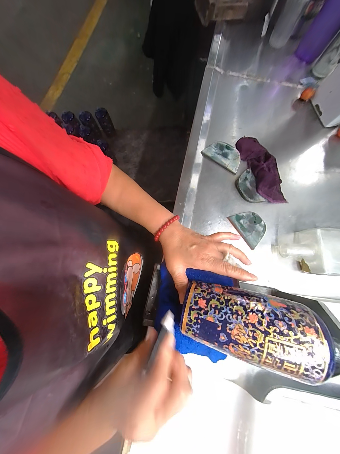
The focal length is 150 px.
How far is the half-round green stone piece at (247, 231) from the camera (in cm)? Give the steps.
Edges: (228, 216), (253, 249)
Real span ≈ 9.2 cm
Apparent span = sqrt((253 - 228)^2 + (249 - 216)^2) = 41 px
Distance = focal length * real span / apparent span = 150 * 9.2 / 41 = 33.7 cm
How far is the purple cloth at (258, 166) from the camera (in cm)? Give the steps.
Edges: (247, 136), (279, 203)
Real span ≈ 17.7 cm
Apparent span = sqrt((279 - 247)^2 + (203 - 136)^2) = 74 px
Distance = focal length * real span / apparent span = 150 * 17.7 / 74 = 35.9 cm
